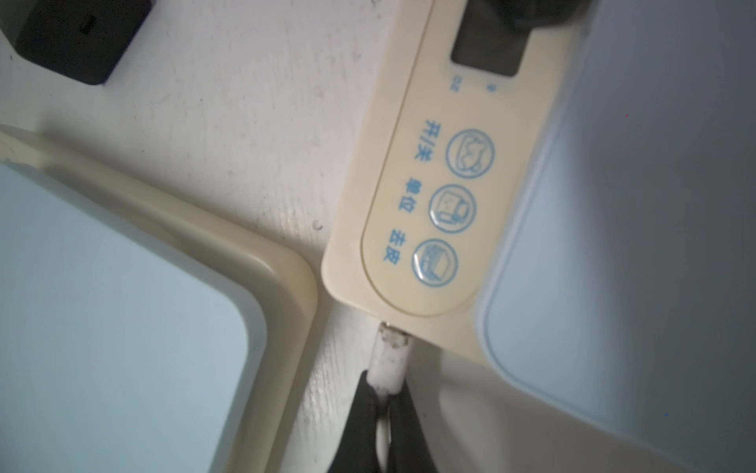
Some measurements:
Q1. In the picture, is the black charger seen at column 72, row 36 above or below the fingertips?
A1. Above

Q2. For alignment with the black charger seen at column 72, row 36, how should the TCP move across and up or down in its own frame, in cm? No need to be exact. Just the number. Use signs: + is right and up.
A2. -12, 11

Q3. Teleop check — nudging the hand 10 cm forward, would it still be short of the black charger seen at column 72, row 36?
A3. No

